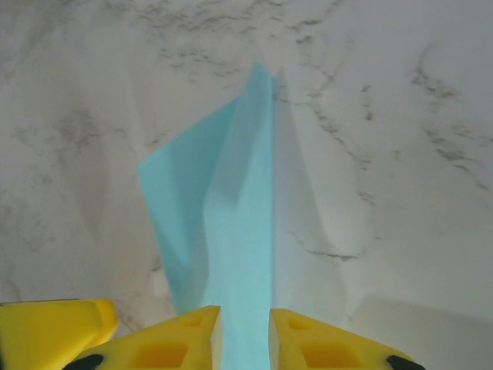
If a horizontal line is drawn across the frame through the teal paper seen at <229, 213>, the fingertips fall below it.
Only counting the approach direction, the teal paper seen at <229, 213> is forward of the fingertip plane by 6.0 cm.
